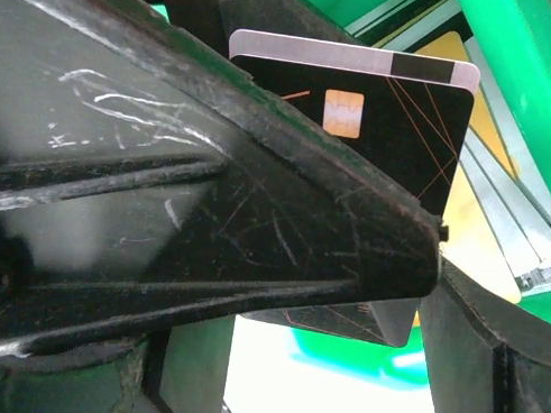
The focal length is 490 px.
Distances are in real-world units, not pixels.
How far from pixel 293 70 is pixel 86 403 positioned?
6.4cm

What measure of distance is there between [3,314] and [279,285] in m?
0.042

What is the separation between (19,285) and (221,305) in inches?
1.31

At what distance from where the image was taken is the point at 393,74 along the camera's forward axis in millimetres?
91

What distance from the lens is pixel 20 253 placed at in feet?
0.258

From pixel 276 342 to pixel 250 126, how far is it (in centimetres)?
26.7

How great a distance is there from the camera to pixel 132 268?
0.248 feet

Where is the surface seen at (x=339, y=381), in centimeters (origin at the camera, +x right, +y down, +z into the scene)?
(3.8, 10.1, 27.8)

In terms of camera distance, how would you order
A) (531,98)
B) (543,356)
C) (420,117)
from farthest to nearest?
(531,98) > (420,117) > (543,356)

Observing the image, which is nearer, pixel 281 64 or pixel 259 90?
pixel 259 90

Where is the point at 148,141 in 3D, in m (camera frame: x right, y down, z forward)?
(-0.016, -0.009, 0.066)

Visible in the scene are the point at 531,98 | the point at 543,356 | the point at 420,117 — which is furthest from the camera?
the point at 531,98

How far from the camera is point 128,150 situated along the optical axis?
6.8 centimetres

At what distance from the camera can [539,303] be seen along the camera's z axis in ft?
0.503

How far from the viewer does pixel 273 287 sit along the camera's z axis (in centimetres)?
7.1

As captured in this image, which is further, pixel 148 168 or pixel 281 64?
pixel 281 64

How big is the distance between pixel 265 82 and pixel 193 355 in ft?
0.184

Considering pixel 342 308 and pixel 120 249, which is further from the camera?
pixel 342 308

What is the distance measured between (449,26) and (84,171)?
140 mm

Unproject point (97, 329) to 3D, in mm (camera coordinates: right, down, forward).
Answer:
(-25, 18, 74)

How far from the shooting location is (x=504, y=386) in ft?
0.226

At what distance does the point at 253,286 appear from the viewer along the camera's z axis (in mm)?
72

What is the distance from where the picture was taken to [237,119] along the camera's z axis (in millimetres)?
63
